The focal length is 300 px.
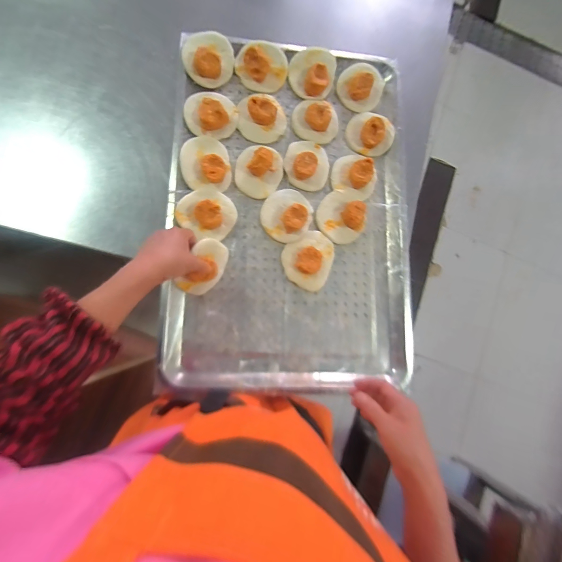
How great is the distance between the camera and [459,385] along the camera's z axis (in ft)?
4.154

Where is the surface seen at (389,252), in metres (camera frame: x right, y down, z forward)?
(0.179, -0.047, 0.496)

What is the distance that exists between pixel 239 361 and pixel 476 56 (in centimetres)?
182.6

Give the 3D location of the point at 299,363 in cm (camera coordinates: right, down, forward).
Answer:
(2.8, 12.7, 46.1)

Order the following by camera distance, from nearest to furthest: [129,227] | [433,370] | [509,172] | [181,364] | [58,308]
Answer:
[58,308] → [181,364] → [129,227] → [433,370] → [509,172]

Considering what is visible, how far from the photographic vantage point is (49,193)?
472 mm

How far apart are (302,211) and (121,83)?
0.389 m

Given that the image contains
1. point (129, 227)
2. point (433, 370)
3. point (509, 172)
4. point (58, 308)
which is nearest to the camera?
point (58, 308)

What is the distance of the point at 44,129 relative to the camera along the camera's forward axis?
487 mm

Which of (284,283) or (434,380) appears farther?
(434,380)

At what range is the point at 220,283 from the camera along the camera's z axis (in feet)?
1.533

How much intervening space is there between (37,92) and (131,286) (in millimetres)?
442

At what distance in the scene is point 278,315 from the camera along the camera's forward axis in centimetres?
46.9

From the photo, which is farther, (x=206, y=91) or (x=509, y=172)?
(x=509, y=172)

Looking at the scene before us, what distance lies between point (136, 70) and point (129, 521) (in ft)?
2.090

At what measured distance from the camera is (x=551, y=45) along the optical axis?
4.864 ft

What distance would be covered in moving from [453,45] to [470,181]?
2.134ft

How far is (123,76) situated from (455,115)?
61.41 inches

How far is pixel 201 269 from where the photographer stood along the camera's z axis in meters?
0.418

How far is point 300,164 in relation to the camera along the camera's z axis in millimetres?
480

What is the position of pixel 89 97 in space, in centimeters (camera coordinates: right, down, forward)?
(-32.6, -31.2, 50.9)

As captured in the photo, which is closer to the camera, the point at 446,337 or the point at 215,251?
the point at 215,251

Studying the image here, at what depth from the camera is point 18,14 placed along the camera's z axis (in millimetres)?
529
